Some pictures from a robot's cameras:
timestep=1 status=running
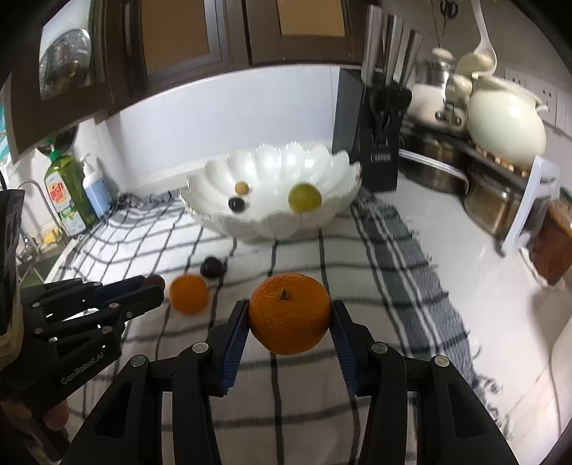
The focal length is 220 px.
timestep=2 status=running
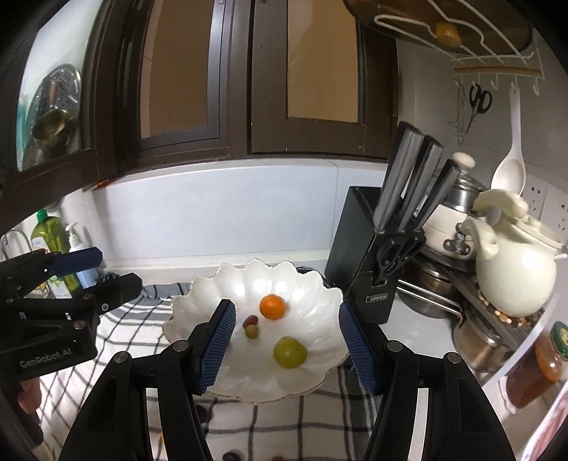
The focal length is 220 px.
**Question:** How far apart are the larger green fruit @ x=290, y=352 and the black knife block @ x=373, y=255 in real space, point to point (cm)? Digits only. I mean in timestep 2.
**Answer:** 17

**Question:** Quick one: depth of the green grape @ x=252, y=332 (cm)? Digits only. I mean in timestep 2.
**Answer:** 33

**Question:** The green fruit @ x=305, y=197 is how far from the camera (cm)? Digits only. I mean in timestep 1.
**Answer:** 30

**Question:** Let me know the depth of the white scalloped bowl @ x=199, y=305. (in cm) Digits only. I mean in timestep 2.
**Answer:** 36

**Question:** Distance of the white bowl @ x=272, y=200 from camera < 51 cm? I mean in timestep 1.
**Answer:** yes

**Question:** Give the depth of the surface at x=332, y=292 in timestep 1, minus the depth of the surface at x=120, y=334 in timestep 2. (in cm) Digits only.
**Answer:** -8

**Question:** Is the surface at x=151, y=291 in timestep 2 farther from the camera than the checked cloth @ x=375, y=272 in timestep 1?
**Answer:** yes

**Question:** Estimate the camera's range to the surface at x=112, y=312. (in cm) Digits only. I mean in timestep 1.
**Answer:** 10

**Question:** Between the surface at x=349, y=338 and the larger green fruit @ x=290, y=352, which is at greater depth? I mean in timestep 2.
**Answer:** larger green fruit @ x=290, y=352

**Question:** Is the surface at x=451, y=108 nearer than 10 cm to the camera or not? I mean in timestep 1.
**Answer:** no

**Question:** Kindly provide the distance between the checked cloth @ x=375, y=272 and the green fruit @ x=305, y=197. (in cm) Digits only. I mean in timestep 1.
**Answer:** 14

